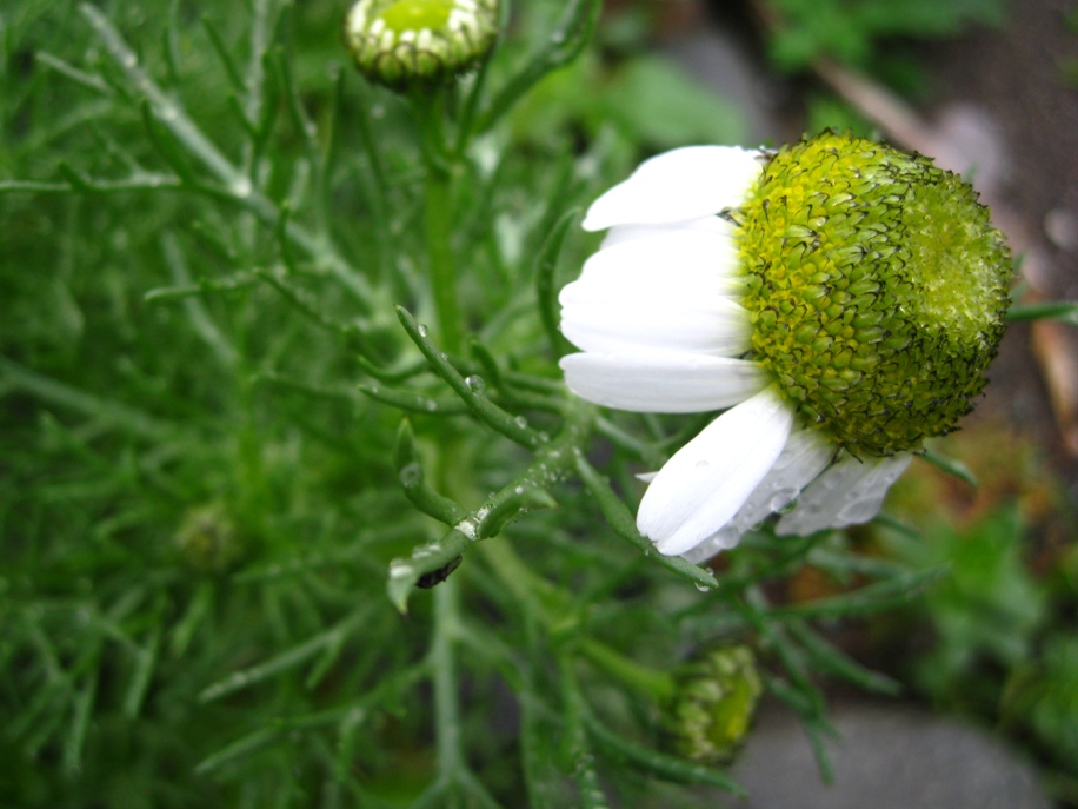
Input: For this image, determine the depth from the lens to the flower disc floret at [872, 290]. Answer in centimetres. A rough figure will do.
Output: 4 centimeters.
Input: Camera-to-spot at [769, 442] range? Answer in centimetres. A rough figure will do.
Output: Depth: 4 centimeters.
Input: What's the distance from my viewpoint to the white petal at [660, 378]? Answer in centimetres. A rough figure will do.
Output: Close to 4 centimeters.
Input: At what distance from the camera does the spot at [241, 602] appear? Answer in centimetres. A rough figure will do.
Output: Estimated at 7 centimeters.
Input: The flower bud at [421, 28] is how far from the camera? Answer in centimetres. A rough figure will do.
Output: Somewhere near 5 centimeters.
